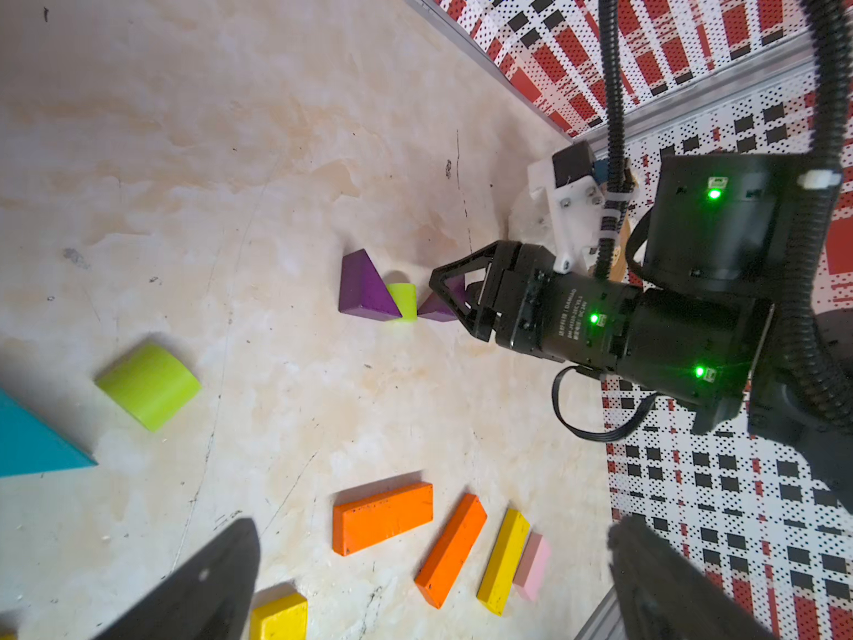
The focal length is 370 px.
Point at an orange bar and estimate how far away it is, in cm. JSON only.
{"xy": [374, 519], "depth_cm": 27.9}
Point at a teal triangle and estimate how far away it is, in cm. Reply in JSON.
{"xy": [3, 443], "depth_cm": 14.2}
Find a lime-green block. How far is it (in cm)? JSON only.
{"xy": [149, 383], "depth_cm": 18.7}
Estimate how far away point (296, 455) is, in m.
0.255
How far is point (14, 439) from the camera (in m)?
0.144
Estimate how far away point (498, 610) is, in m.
0.374
